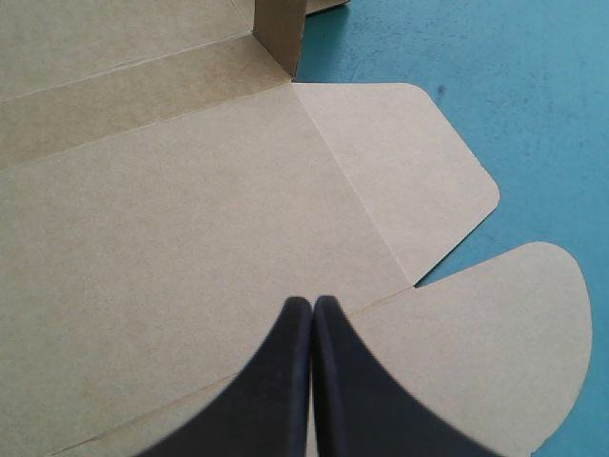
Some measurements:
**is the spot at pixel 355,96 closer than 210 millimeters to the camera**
no

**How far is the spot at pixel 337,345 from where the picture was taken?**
93 millimeters

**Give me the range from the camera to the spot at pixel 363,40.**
424 millimeters

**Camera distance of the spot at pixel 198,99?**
371 millimeters

